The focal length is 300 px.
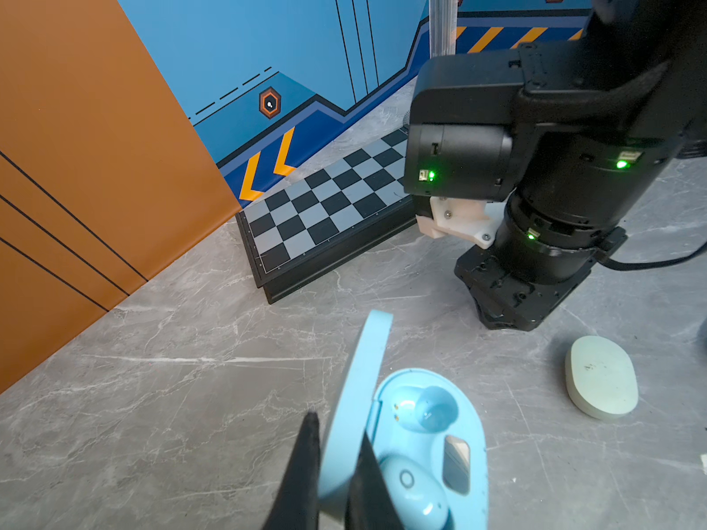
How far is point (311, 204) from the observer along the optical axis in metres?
0.431

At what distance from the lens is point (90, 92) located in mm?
341

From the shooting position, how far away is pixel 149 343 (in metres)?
0.389

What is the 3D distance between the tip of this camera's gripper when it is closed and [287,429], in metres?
0.232

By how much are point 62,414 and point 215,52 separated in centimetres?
50.1

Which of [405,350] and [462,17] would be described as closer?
[405,350]

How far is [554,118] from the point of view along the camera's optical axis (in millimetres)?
139

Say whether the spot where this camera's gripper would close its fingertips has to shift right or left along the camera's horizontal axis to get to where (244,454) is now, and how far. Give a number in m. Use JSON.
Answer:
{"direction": "left", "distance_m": 0.100}

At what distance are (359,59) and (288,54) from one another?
0.167 m

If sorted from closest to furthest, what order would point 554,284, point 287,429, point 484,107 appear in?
point 484,107 < point 554,284 < point 287,429

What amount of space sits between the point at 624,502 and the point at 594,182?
0.717ft

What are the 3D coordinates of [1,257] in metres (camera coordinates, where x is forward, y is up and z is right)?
(0.348, 0.009, -0.453)

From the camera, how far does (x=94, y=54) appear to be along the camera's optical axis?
0.330 m

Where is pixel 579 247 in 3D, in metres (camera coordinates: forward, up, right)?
(0.187, 0.010, 0.133)

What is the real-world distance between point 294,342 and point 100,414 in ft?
0.824

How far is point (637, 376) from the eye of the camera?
267 mm

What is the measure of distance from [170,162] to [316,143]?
0.283 meters

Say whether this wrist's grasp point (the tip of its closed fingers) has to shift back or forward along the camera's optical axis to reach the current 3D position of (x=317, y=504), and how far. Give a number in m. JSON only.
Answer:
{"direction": "back", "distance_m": 0.030}

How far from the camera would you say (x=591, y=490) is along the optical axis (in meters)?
0.232

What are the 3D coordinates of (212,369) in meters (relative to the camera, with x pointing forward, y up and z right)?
(0.348, -0.117, -0.171)

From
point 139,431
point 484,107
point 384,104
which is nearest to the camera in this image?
point 484,107

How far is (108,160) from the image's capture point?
0.383 m

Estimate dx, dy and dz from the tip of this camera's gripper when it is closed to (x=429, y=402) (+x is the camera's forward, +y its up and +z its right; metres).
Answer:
(0.021, 0.001, 0.036)

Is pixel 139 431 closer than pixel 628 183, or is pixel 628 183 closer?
pixel 628 183

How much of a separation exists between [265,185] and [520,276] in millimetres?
483

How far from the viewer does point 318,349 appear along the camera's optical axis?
0.337 metres
